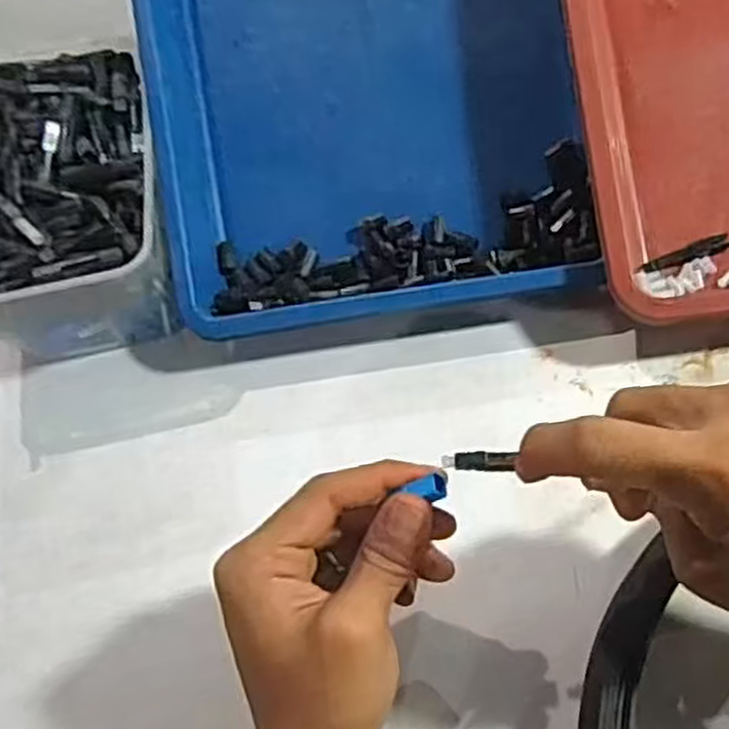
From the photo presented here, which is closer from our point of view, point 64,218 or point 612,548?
point 612,548

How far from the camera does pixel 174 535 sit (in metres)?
0.443

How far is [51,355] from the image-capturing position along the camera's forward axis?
1.712ft

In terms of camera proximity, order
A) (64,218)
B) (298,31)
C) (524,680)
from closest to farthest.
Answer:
1. (524,680)
2. (64,218)
3. (298,31)

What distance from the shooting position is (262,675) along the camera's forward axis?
296 millimetres

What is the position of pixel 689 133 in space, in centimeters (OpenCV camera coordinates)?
(18.5, -13.0, 45.2)

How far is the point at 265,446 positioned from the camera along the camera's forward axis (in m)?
0.461

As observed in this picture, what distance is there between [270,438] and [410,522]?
17.7 centimetres

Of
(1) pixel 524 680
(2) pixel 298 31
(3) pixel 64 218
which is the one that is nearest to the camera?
(1) pixel 524 680

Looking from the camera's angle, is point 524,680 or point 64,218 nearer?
point 524,680

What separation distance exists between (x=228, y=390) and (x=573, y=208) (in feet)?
0.708

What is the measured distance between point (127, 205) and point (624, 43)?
280 millimetres

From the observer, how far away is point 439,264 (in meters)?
0.472

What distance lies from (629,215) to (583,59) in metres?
0.082

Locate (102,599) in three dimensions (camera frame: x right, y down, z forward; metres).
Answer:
(-0.123, 0.119, 0.433)

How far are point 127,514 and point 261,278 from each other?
146 millimetres

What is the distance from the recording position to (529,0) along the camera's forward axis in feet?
1.601

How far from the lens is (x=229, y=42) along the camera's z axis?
1.744 ft

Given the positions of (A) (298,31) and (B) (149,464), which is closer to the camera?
(B) (149,464)

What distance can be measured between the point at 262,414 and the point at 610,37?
28.6cm

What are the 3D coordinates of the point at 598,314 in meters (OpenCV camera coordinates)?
(0.129, -0.027, 0.437)

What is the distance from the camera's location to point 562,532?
0.382 metres

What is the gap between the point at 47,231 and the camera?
1.534ft
